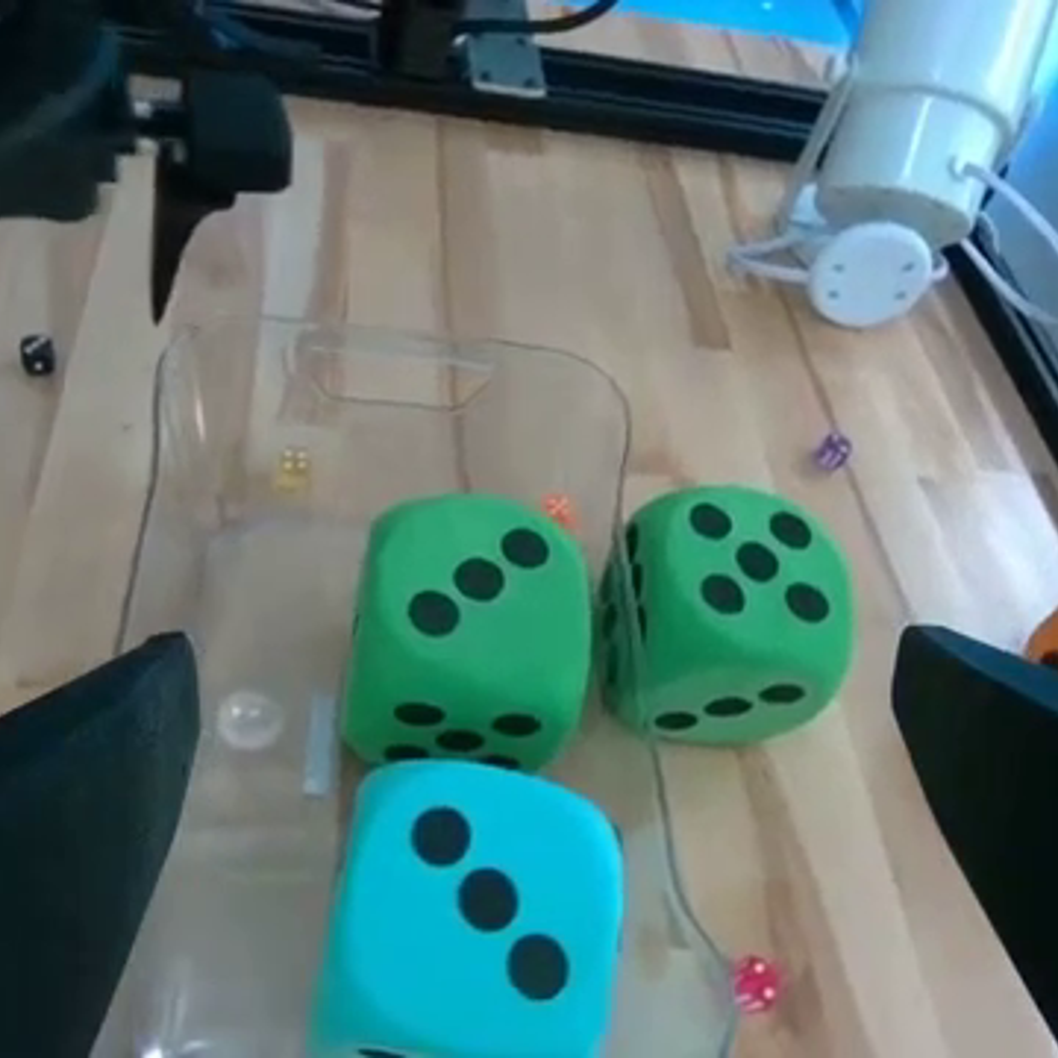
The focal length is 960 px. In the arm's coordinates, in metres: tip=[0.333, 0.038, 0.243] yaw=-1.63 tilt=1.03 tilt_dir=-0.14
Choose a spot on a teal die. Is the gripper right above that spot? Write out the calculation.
Teal die: at (477, 912)
Spot straight below the gripper: (434, 1015)
Offset right in the image ≈ 0.011 m
Offset up in the image ≈ 0.026 m
Image right, in the arm's axes = (cos(yaw), sin(yaw)) = (cos(-1.63), sin(-1.63)) = (-0.059, -0.998)
Image up, in the arm's axes = (-sin(yaw), cos(yaw)) = (0.998, -0.059)
Move = offset right × image right + offset up × image up = 0.011 × (-0.059, -0.998) + 0.026 × (0.998, -0.059) = (0.025, -0.013) m
Target = tip + move = (0.333, 0.038) + (0.025, -0.013) = (0.358, 0.025) m
Length of the move = √(0.025² + (-0.013)²) = 0.028 m
Lined up (within 0.02 m)? 0.028 ≥ 0.02, so no
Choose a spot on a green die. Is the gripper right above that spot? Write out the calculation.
Green die: at (471, 636)
Spot straight below the gripper: (434, 1015)
Offset right in the image ≈ 0.008 m
Offset up in the image ≈ 0.112 m
Image right, in the arm's axes = (cos(yaw), sin(yaw)) = (cos(-1.63), sin(-1.63)) = (-0.059, -0.998)
Image up, in the arm's axes = (-sin(yaw), cos(yaw)) = (0.998, -0.059)
Move = offset right × image right + offset up × image up = 0.008 × (-0.059, -0.998) + 0.112 × (0.998, -0.059) = (0.111, -0.015) m
Target = tip + move = (0.333, 0.038) + (0.111, -0.015) = (0.444, 0.023) m
Length of the move = √(0.111² + (-0.015)²) = 0.112 m
Lined up (within 0.02 m)? 0.112 ≥ 0.02, so no
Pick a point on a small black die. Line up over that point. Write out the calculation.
Small black die: at (33, 351)
Spot straight below the gripper: (434, 1015)
Offset right in the image ≈ -0.187 m
Offset up in the image ≈ 0.282 m
Image right, in the arm's axes = (cos(yaw), sin(yaw)) = (cos(-1.63), sin(-1.63)) = (-0.059, -0.998)
Image up, in the arm's axes = (-sin(yaw), cos(yaw)) = (0.998, -0.059)
Move = offset right × image right + offset up × image up = -0.187 × (-0.059, -0.998) + 0.282 × (0.998, -0.059) = (0.292, 0.170) m
Target = tip + move = (0.333, 0.038) + (0.292, 0.170) = (0.625, 0.208) m
Length of the move = √(0.292² + 0.170²) = 0.338 m
Lined up before the move (within 0.02 m)? 0.338 ≥ 0.02, so no
